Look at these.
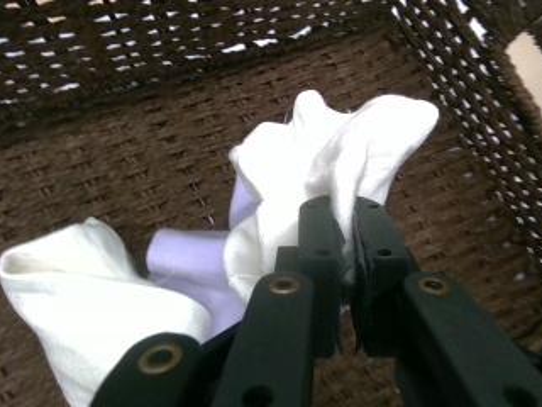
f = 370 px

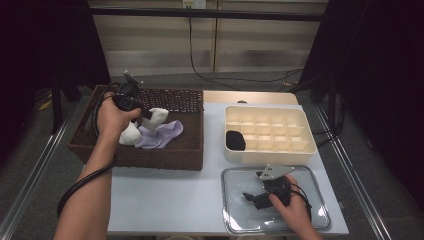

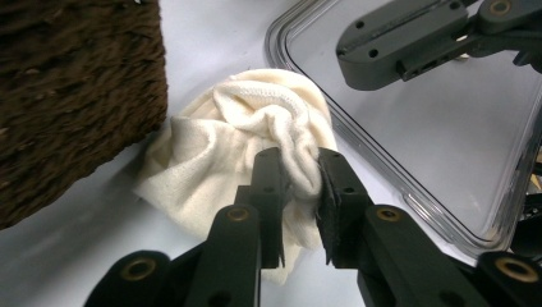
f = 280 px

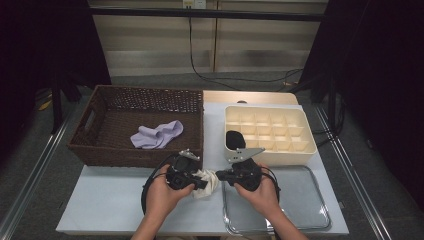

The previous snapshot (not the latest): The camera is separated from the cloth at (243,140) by 3.7 in.
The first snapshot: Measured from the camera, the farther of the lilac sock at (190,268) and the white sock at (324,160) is the lilac sock.
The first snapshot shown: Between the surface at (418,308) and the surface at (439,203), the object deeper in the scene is the surface at (439,203).
